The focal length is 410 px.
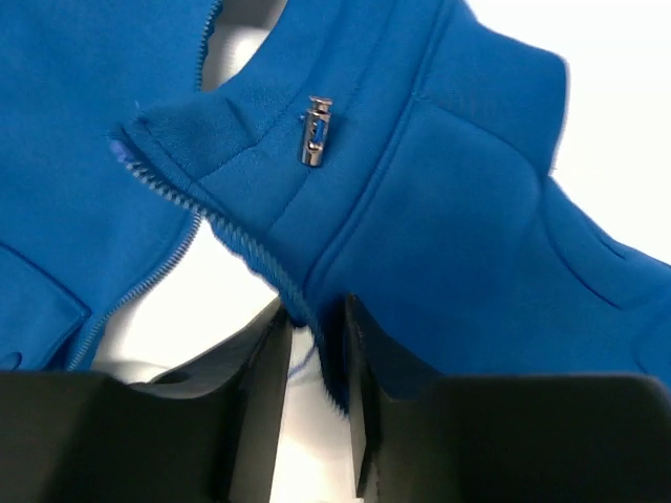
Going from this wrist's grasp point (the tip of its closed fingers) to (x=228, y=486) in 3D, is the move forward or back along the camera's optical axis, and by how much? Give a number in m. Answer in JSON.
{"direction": "back", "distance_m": 0.078}

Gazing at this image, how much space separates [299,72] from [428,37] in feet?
0.205

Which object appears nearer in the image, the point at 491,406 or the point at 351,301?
the point at 491,406

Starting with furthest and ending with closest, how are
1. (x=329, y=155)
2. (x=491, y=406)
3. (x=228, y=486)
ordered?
(x=329, y=155), (x=228, y=486), (x=491, y=406)

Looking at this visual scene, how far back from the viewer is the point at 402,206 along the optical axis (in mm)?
186

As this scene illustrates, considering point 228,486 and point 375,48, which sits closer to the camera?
point 228,486

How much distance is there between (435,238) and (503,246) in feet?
0.110

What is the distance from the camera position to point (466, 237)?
0.627ft

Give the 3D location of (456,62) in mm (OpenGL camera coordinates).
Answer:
(57, 92, -192)

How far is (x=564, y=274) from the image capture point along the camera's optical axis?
0.648ft

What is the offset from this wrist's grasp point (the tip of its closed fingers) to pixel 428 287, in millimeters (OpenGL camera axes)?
(49, 3, -40)

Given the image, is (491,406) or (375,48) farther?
(375,48)

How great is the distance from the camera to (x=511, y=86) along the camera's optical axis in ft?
0.645

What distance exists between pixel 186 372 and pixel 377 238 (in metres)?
0.119

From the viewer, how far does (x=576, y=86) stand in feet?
0.676

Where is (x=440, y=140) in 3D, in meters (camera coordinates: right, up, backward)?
(0.049, 0.054, -0.190)

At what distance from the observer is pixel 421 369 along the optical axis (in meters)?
0.083

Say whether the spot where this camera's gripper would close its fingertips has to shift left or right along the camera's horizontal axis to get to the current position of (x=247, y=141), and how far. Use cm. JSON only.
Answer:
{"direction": "left", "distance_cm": 3.1}

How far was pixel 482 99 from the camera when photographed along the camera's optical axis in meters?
0.194

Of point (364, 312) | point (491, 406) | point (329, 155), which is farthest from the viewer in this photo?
point (329, 155)

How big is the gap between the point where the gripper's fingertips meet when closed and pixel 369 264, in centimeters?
4.0

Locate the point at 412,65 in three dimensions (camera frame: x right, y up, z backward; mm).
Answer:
(35, 88, -187)

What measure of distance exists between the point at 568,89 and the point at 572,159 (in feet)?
0.114

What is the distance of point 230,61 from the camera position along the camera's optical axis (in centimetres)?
21.3

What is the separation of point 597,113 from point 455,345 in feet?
0.455

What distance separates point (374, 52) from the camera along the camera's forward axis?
0.185 metres
